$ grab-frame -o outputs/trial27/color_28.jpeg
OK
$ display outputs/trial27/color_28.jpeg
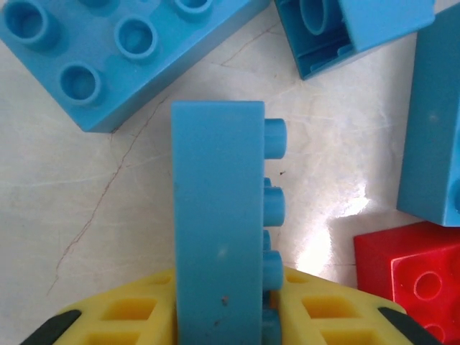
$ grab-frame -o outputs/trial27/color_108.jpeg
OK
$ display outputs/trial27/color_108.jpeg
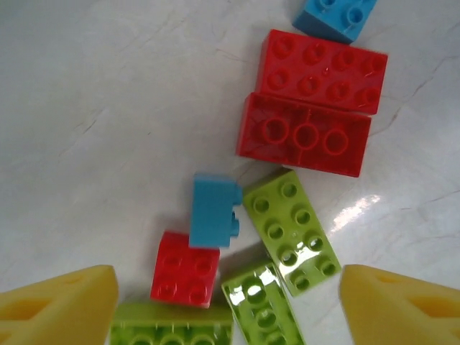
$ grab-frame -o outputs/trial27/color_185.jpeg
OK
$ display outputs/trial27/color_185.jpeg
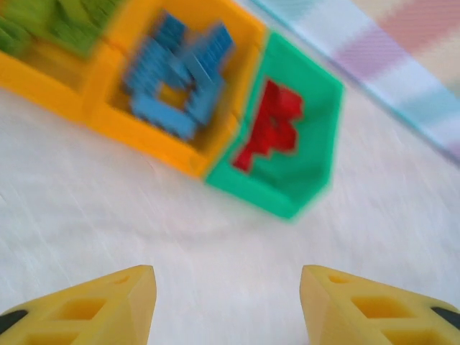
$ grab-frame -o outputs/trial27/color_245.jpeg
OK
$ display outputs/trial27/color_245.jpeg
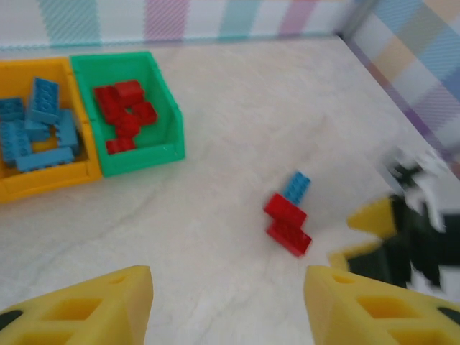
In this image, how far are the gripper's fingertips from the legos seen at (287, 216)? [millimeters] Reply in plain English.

Distance from the fingertips to the legos seen at (287, 216): 360 millimetres.

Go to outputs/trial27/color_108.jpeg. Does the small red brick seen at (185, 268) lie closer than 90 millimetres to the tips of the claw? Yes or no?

Yes.

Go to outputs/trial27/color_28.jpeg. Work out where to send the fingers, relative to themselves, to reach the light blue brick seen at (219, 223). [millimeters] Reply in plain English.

For the jaws to reach the light blue brick seen at (219, 223), they need to travel 2 millimetres to the left, 37 millimetres up and 20 millimetres back.

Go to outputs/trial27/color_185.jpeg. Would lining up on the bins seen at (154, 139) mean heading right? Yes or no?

No.

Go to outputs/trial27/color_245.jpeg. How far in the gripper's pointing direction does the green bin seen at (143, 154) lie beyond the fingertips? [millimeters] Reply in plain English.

The approach-axis offset between the TCP and the green bin seen at (143, 154) is 300 millimetres.

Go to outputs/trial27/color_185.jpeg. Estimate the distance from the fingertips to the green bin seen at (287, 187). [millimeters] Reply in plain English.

Measured from the fingertips, the green bin seen at (287, 187) is 266 millimetres away.

